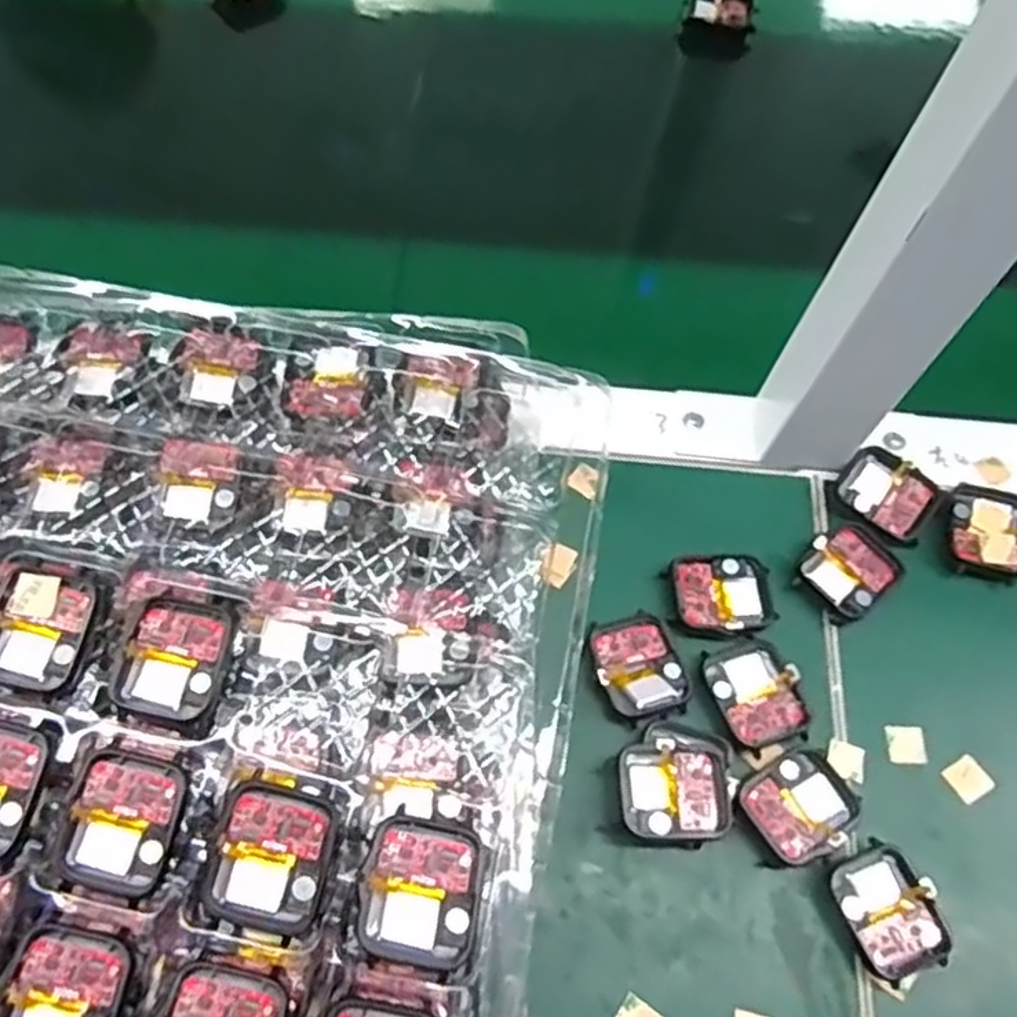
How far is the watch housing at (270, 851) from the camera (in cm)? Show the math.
Endpoints: (289, 791), (255, 928)
True size ≈ 4.6 cm
Apparent size = sqrt((289 - 255)^2 + (928 - 791)^2) = 141 px
Focal length ≈ 850 px
Distance = focal length * true size / apparent size = 850 * 4.6 / 141 = 27.7 cm
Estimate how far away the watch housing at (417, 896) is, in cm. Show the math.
Endpoints: (417, 821), (417, 968)
True size ≈ 4.7 cm
Apparent size = 968 - 821 = 147 px
Distance = focal length * true size / apparent size = 850 * 4.7 / 147 = 27.2 cm
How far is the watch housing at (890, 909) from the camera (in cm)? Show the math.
Endpoints: (844, 858), (908, 989)
True size ≈ 5.7 cm
Apparent size = sqrt((908 - 844)^2 + (989 - 858)^2) = 146 px
Distance = focal length * true size / apparent size = 850 * 5.7 / 146 = 33.2 cm
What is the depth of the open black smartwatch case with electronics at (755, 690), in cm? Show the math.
Endpoints: (735, 642), (779, 743)
True size ≈ 4.7 cm
Apparent size = sqrt((779 - 735)^2 + (743 - 642)^2) = 110 px
Distance = focal length * true size / apparent size = 850 * 4.7 / 110 = 36.3 cm
